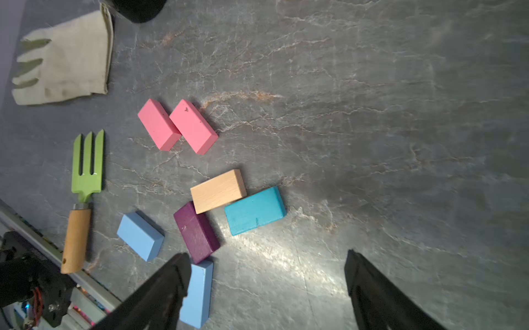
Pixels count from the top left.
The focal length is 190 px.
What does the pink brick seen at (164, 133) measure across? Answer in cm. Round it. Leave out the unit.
3
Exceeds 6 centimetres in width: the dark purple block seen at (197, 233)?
No.
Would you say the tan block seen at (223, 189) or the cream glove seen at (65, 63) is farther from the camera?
cream glove
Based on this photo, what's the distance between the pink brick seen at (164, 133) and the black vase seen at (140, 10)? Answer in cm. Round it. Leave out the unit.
16
